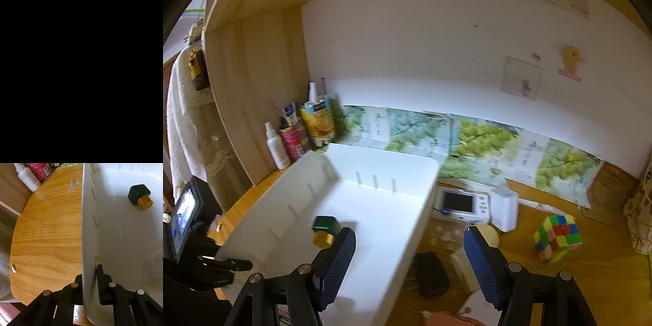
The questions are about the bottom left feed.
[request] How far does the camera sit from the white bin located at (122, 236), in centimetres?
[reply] approximately 14.5 cm
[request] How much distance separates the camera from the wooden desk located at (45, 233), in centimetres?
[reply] approximately 20.9 cm
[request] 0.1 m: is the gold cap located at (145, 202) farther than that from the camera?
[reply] yes
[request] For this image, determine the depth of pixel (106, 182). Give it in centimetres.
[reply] approximately 18.0 cm
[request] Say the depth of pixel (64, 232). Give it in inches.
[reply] approximately 7.7 in
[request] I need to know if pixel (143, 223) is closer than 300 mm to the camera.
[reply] yes
